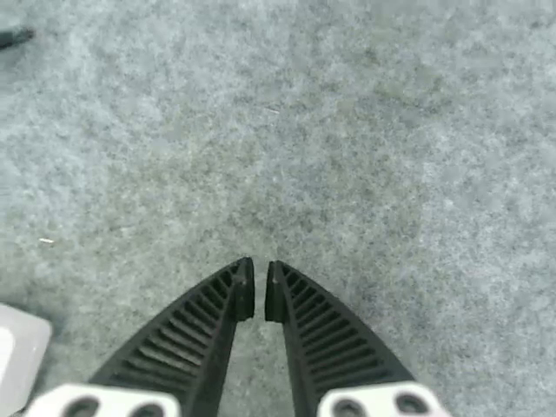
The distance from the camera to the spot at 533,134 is 14.5 cm.
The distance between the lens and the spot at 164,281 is 13.3 cm.
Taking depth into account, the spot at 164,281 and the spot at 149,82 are 6.9 cm apart.
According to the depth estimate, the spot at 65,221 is 13.4 cm from the camera.
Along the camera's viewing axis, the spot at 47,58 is 13.8 cm out.
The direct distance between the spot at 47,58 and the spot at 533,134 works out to 17.6 cm.
